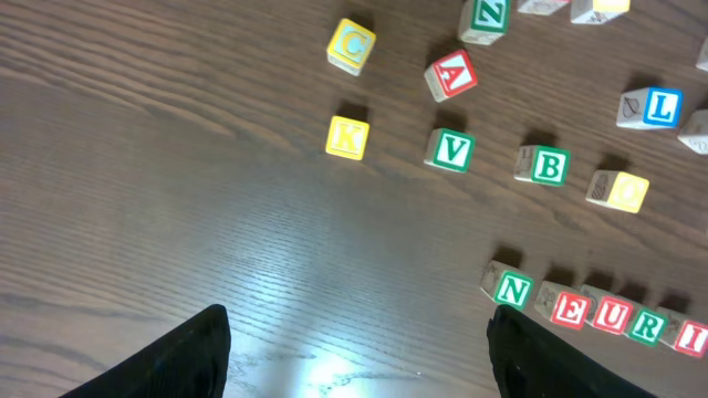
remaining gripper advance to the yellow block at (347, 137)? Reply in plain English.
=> The approach depth from the fingertips to the yellow block at (347, 137) is about 8.3 inches.
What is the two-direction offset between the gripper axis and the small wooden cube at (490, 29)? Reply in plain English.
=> To center the small wooden cube at (490, 29) on the tool axis, the gripper moves 4.2 inches to the right and 2.7 inches up.
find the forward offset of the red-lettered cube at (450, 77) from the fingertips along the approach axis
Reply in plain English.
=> The axial distance from the jaws to the red-lettered cube at (450, 77) is 9.0 inches.
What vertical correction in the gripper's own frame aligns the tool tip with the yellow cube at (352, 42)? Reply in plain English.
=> For the arm to point straight at the yellow cube at (352, 42), its up/down shift in gripper coordinates is 2.3 inches up.
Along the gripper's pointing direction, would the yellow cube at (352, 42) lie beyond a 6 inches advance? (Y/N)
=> Y.
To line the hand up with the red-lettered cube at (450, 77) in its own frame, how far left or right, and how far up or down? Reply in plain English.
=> The sideways and vertical offset from the gripper's axis to the red-lettered cube at (450, 77) is 3.0 inches to the right and 1.3 inches up.
